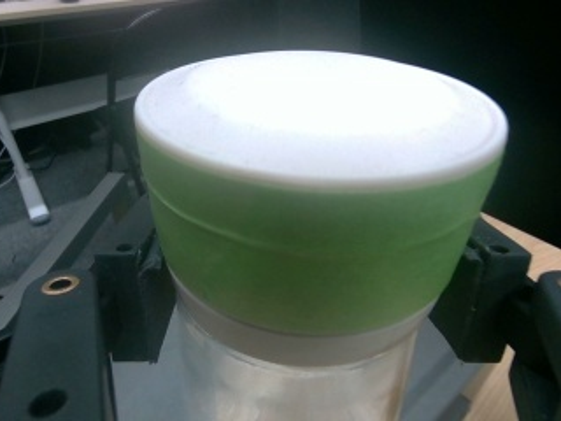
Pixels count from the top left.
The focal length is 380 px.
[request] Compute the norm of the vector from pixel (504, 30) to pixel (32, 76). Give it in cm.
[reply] 180.0 cm.
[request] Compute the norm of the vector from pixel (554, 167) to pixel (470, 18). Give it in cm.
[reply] 32.5 cm.
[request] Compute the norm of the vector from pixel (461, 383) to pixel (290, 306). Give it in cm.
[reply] 16.8 cm.
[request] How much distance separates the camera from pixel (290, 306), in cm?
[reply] 6.0 cm.
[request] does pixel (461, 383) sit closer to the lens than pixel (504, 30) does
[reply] Yes.
